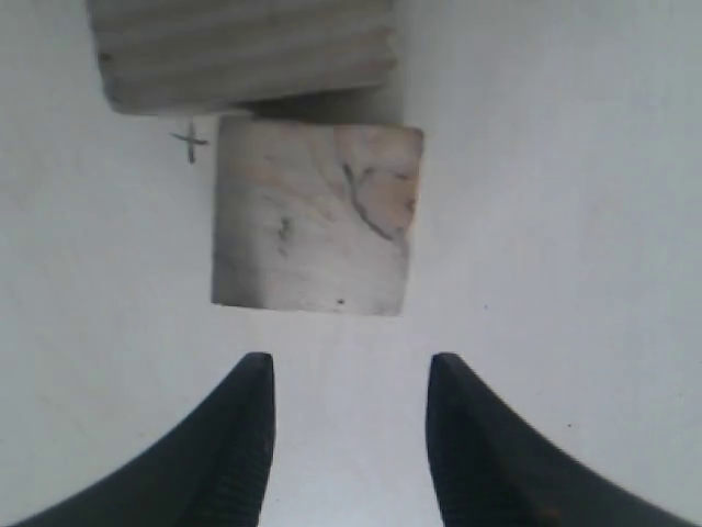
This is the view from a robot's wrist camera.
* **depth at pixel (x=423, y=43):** 5.3 inches.
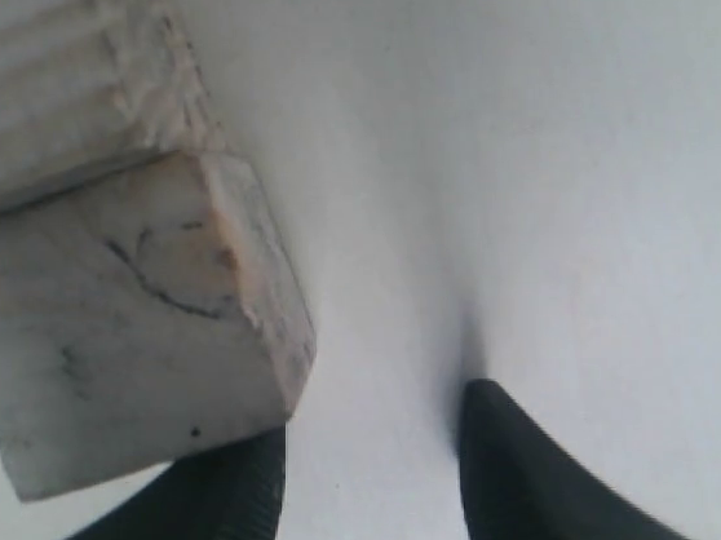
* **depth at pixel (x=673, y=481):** 5.0 inches.
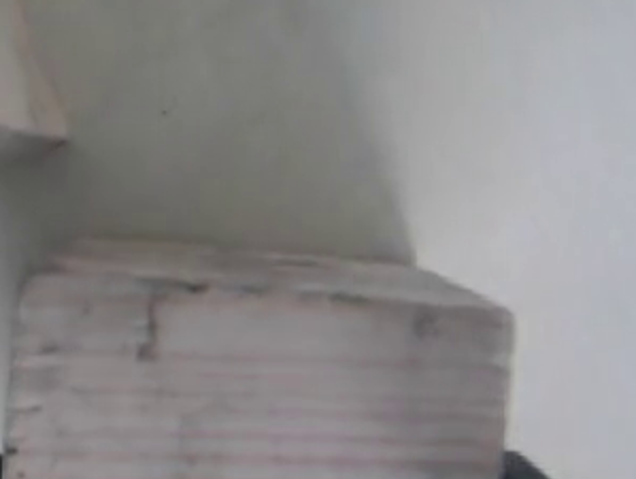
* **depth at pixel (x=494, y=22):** 5.7 inches.
